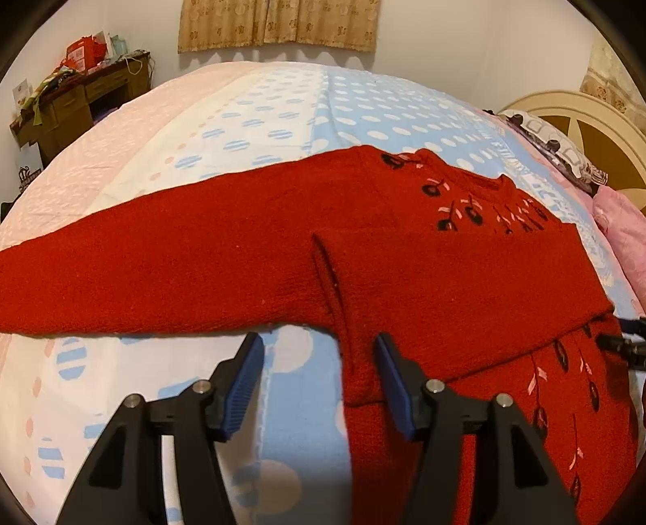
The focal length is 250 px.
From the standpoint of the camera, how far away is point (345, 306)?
0.121 metres

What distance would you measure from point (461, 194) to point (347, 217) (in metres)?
0.156

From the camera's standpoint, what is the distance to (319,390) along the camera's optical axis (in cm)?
10.3

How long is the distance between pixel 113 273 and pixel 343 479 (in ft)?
0.564

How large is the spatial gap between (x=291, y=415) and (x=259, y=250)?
0.092m

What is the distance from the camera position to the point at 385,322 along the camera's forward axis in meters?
0.119

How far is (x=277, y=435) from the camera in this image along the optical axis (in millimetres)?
86

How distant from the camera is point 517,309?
0.134 m

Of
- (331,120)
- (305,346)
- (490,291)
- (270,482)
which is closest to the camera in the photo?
(270,482)

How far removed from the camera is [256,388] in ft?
0.329

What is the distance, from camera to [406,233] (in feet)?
0.523

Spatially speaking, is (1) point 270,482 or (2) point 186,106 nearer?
(1) point 270,482

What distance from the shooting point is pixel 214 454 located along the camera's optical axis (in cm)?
4.6

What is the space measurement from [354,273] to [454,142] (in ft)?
1.238

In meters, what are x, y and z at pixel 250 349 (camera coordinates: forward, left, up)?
(0.095, 0.030, -0.036)

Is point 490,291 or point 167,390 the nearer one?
point 167,390

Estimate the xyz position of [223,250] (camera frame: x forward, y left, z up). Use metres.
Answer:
(0.140, 0.059, 0.008)

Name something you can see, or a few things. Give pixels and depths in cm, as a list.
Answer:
- red sweater [364, 250]: 14.3 cm
- dotted blue bedspread [283, 100]: 36.6 cm
